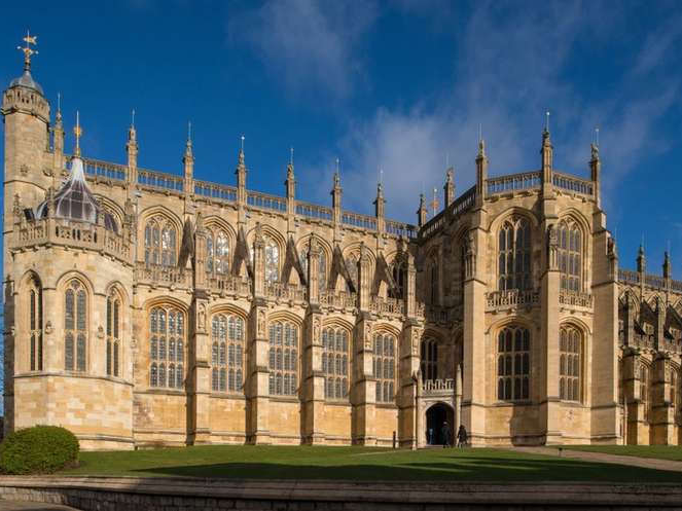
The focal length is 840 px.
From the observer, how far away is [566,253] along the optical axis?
51503mm

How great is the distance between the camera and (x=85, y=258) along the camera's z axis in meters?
39.7

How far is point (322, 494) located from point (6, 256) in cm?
3123

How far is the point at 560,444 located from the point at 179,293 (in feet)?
74.0

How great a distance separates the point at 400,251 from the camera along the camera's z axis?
6050 cm

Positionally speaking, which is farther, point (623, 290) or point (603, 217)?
point (623, 290)

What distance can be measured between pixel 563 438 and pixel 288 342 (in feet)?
55.5

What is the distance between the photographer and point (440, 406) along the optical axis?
53459 millimetres

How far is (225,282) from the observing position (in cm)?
4917

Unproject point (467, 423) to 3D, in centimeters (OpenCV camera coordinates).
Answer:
(742, 983, 4942)

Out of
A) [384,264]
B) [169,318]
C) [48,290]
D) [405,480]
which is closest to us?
[405,480]

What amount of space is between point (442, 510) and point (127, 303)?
25.7 metres

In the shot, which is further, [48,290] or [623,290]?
[623,290]

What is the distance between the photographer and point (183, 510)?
74.9ft

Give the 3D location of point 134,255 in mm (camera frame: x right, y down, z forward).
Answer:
(-11080, 0, 45294)

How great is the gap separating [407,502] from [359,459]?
11704 mm

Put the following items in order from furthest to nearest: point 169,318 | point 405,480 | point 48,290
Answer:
point 169,318 → point 48,290 → point 405,480

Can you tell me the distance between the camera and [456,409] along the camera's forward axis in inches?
1968

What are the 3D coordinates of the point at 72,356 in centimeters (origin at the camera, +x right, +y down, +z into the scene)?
(-1230, 462, 3874)

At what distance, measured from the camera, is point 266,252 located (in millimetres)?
55784

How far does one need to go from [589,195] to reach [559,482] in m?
35.4

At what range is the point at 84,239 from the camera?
131 ft
